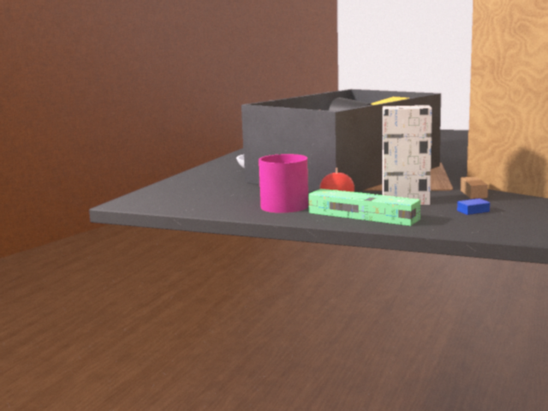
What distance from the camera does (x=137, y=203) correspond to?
4.721 feet

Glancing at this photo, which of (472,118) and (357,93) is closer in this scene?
(472,118)

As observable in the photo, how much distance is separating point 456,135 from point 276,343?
1237 mm

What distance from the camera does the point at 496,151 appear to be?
142.0cm

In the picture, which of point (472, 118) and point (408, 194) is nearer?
point (408, 194)

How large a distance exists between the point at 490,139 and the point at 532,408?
131.1 centimetres

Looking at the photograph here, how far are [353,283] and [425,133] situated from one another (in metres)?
2.293

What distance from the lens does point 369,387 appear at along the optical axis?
8.348ft

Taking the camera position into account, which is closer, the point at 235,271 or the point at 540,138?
the point at 540,138

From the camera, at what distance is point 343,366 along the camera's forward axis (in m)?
2.702

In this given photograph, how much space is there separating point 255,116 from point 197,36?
12.746 feet

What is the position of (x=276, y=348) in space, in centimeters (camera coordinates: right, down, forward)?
(0.9, 57.3, 287.8)

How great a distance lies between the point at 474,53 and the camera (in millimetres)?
1410

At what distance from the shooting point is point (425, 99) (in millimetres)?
1586

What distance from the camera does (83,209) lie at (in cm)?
458.3

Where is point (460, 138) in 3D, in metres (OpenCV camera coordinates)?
(0.534, -0.193, 2.053)

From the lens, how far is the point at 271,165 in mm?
1310
